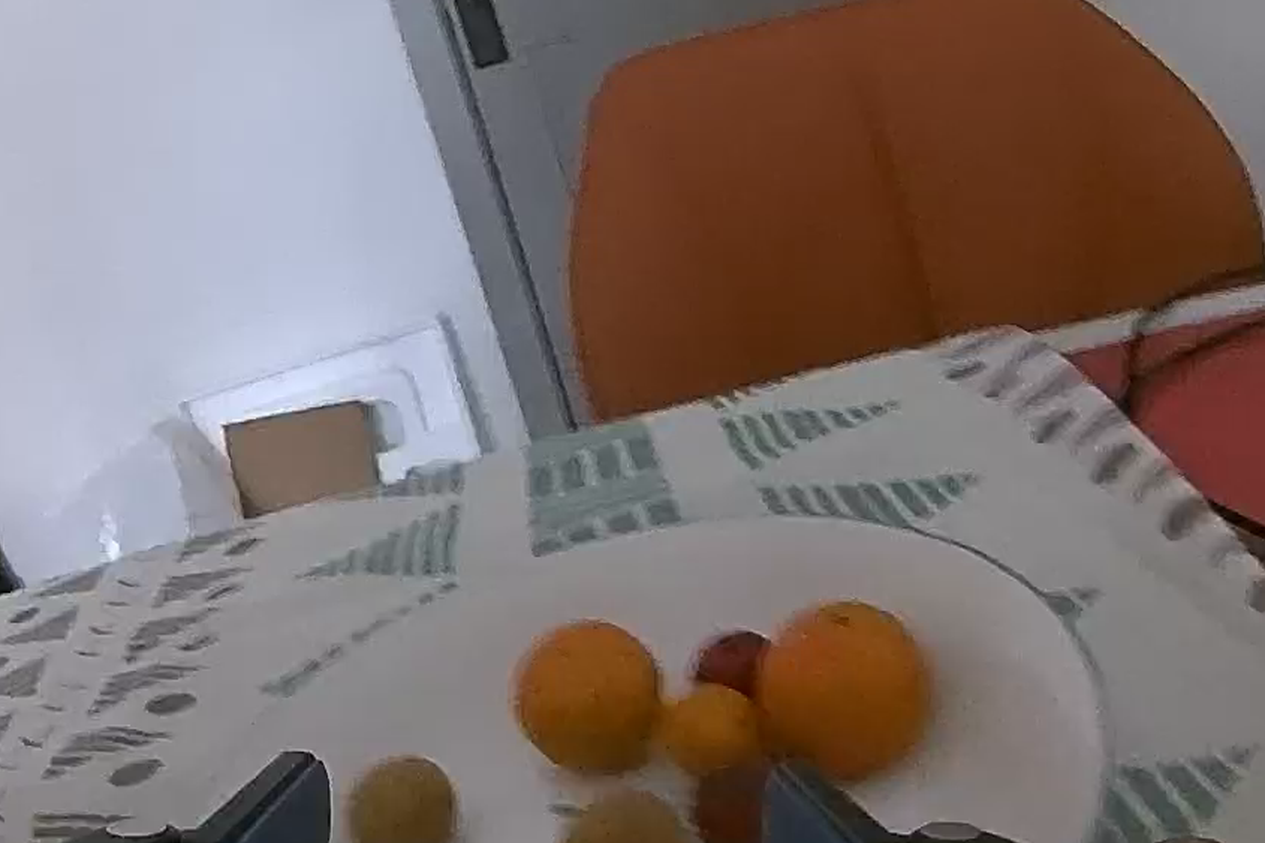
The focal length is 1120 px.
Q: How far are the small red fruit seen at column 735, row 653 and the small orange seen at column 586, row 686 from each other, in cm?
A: 3.9
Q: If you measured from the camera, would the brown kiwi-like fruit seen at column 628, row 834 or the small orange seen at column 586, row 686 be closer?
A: brown kiwi-like fruit
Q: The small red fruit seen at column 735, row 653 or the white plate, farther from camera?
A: small red fruit
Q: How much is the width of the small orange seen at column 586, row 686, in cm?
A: 3.6
